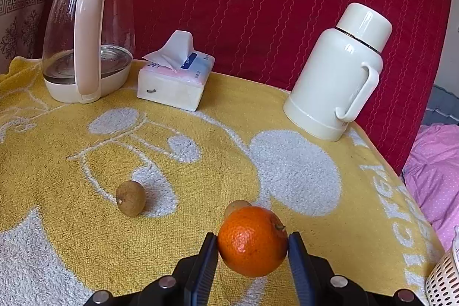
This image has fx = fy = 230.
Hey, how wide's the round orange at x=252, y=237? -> The round orange at x=252, y=237: about 3.7 centimetres.
